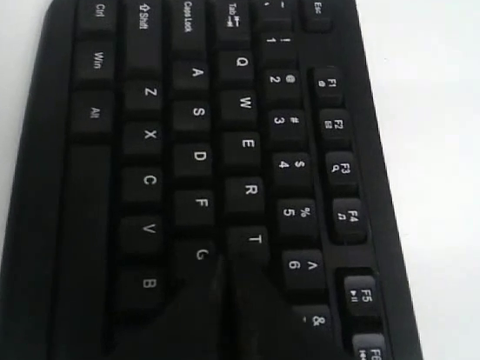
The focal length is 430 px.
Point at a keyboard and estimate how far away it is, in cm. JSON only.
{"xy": [200, 128], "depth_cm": 16.7}
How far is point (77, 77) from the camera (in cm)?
17.3
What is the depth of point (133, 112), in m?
0.168
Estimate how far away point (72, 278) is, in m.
0.147
